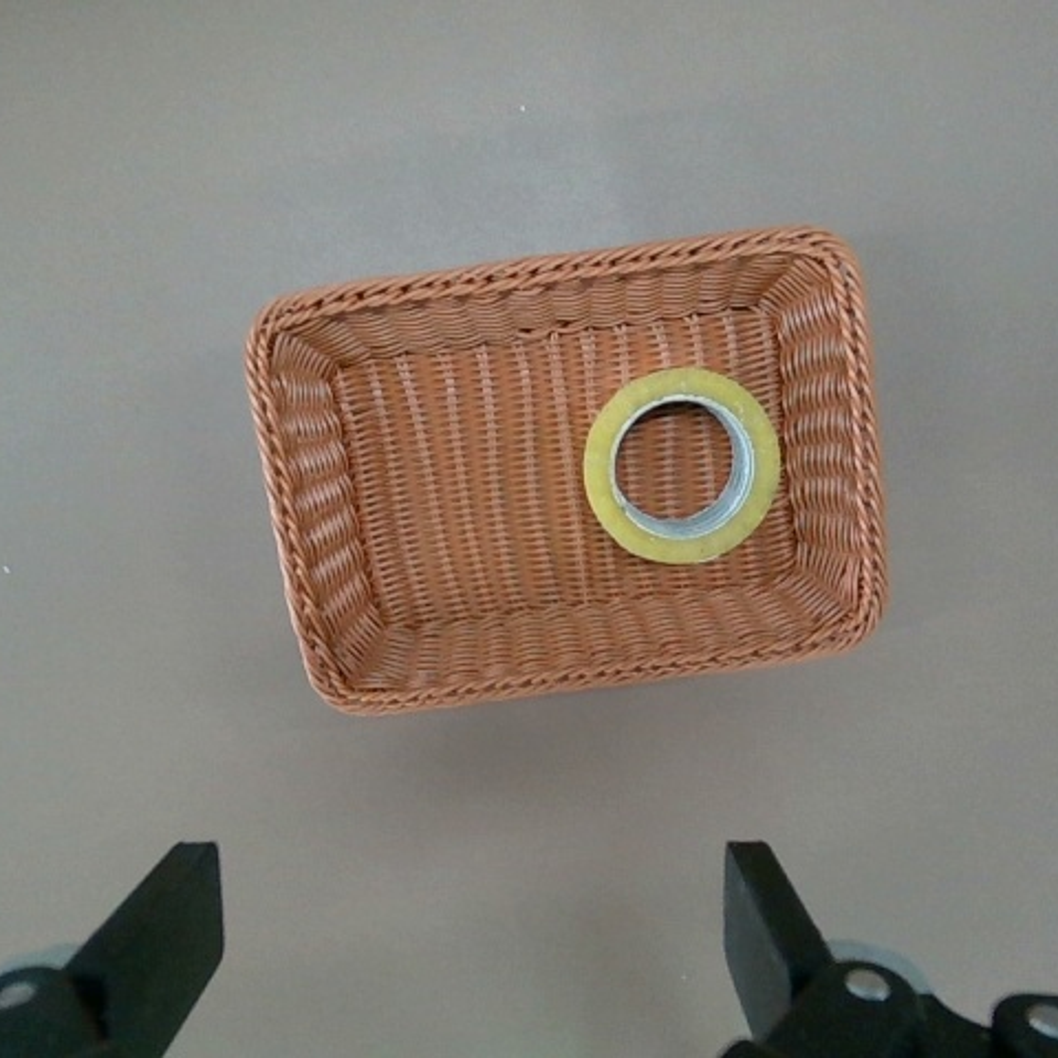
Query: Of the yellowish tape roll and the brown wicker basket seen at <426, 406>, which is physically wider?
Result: the brown wicker basket
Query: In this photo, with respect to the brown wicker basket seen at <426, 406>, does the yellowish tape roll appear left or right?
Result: right
